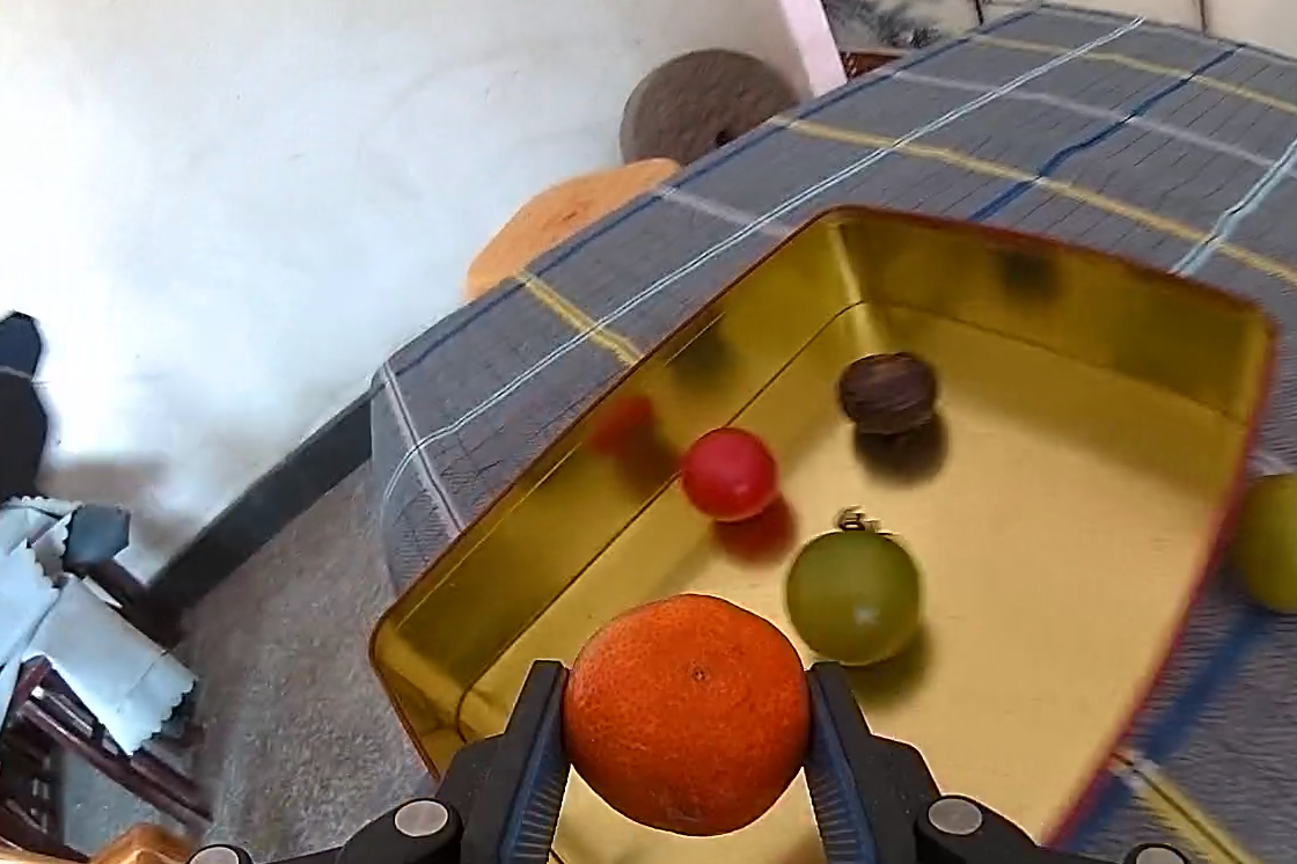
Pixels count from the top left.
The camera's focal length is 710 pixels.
**Were the orange @ (x=686, y=708) swapped with the dark brown fruit @ (x=885, y=395), would the orange @ (x=686, y=708) move toward the left side of the frame?
A) no
B) yes**
A

**In top-left-origin pixel coordinates, is the y of the tomato @ (x=731, y=478) minus the y of the orange @ (x=686, y=708) positive or negative?
A) positive
B) negative**
B

**If the image were cropped to keep only x >= width / 2, would the part of the cloth @ (x=1258, y=734) be cut out?
A) no
B) yes**
A

**If you ran a tape measure from the lens to each object, which of the orange @ (x=686, y=708) or the dark brown fruit @ (x=885, y=395) would give the larger reading?
A) the orange
B) the dark brown fruit**
B

**Would a gripper starting at the right edge of the image have less or more risk of hitting the cloth @ (x=1258, y=734) than one at the left edge?
A) more
B) less**
A

**If you flipped this picture across its vertical axis, on which side of the dark brown fruit @ (x=885, y=395) would the orange @ (x=686, y=708) be: left or right?
A) right
B) left**
A

